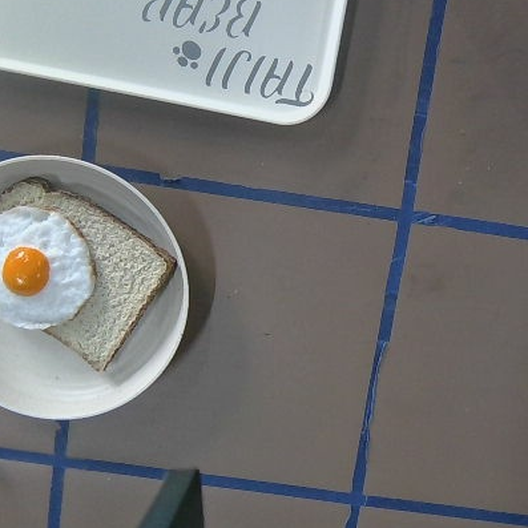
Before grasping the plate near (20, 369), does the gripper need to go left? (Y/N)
Y.

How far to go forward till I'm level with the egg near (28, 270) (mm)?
287 mm.

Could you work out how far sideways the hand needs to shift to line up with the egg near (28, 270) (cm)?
Left 23.7 cm.

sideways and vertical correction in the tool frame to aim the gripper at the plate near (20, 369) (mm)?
Left 264 mm / down 66 mm.

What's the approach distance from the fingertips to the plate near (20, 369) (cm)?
31.8 cm.

